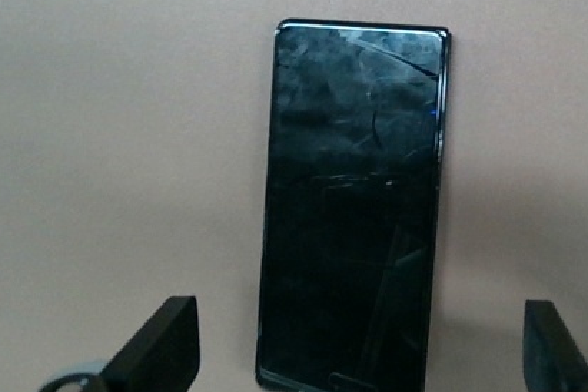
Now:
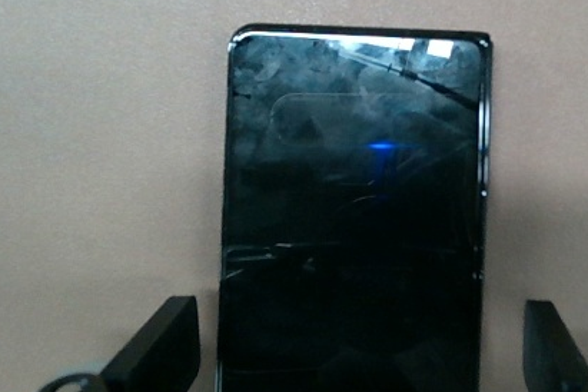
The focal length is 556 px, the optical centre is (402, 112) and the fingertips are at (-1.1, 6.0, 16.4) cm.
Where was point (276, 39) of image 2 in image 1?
[306, 29]
